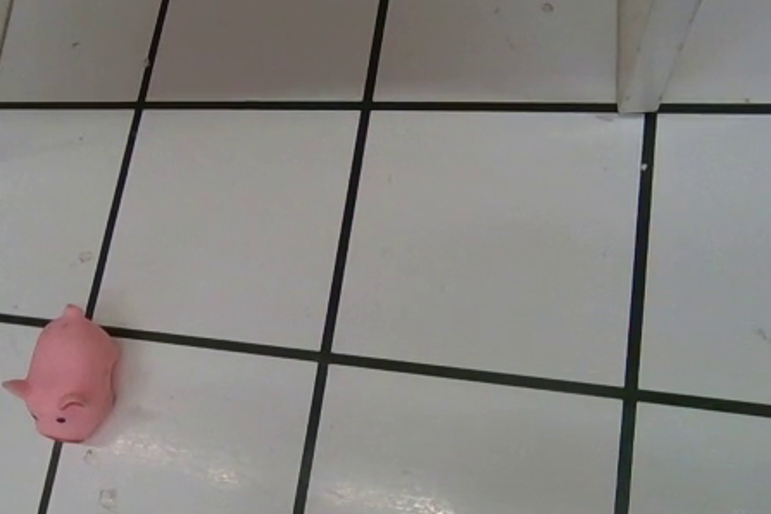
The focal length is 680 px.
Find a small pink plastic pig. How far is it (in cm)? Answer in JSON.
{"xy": [66, 390], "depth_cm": 24.2}
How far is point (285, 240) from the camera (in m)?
0.26
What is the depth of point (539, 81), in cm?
24.6
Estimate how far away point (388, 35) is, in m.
0.27
